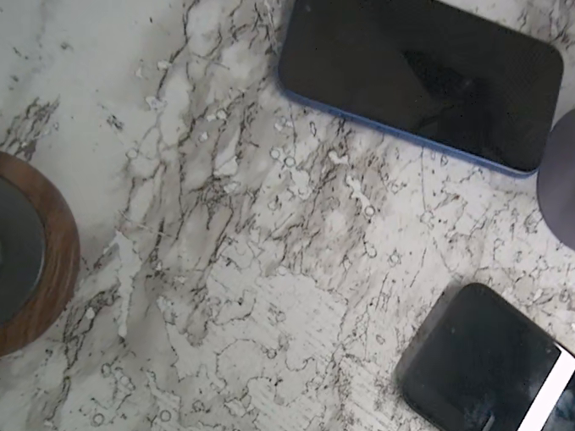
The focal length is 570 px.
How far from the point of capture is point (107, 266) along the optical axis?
0.294 metres

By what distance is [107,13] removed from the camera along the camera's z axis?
1.052 ft

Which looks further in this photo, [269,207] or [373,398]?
[269,207]

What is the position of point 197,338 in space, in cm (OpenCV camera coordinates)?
(-4.2, 5.8, 28.5)

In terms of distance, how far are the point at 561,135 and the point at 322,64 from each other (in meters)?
0.134

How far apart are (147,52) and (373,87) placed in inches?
4.46

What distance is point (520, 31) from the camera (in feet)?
1.011

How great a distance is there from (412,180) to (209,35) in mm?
123

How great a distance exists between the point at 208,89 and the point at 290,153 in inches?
1.96

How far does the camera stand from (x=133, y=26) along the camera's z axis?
1.046ft

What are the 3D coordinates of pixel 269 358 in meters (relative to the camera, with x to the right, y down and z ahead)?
(-0.007, 0.068, 0.282)

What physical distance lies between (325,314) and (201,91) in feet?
0.401

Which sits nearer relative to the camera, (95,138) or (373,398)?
(373,398)

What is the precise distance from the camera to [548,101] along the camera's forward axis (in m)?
0.301

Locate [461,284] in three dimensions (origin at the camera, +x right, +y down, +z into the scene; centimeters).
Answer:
(9.2, 3.4, 28.8)

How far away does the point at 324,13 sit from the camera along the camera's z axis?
12.17 inches

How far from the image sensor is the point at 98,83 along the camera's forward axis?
1.027 feet

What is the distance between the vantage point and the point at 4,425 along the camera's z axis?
279mm

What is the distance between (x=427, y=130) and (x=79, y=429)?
0.219 m

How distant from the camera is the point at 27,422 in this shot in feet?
0.916
